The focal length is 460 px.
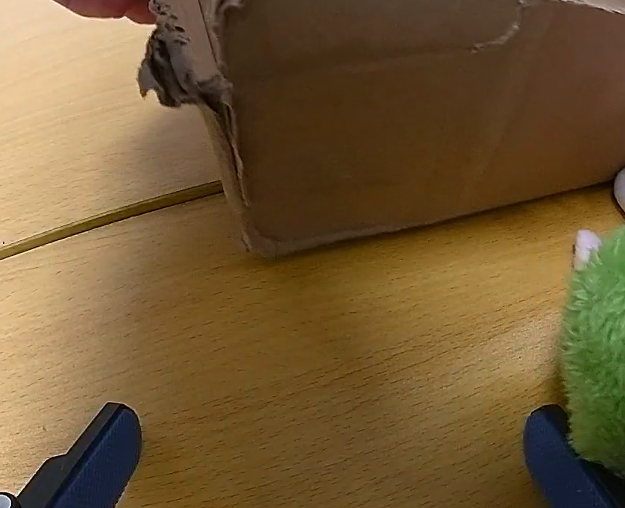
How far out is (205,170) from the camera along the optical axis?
0.562ft

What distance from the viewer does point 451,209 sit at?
143mm

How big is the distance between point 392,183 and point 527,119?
0.043m

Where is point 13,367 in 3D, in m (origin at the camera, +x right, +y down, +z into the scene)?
(-0.098, 0.036, 0.124)

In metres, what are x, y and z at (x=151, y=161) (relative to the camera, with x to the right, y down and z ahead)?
(-0.065, -0.038, 0.175)

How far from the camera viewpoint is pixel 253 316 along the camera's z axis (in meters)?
0.134

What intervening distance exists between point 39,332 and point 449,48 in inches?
5.71

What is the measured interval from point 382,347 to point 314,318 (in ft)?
0.071

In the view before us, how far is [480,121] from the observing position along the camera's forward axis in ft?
0.358

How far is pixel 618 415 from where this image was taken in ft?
0.225

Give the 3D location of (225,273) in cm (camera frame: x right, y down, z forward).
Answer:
(-2.8, 0.6, 14.4)

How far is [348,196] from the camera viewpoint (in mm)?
124

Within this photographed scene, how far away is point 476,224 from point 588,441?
3.61 inches

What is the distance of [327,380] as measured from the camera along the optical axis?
0.121m

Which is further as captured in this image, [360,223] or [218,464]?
[360,223]

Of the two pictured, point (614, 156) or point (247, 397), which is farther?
point (614, 156)

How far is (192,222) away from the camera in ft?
0.514

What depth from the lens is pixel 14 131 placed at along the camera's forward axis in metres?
0.201

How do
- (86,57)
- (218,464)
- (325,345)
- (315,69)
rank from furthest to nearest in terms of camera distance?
(86,57), (325,345), (218,464), (315,69)

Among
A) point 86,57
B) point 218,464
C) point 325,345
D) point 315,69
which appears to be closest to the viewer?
point 315,69

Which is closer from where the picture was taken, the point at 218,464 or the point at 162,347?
the point at 218,464

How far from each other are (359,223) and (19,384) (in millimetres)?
119

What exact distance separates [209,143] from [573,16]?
0.465 feet
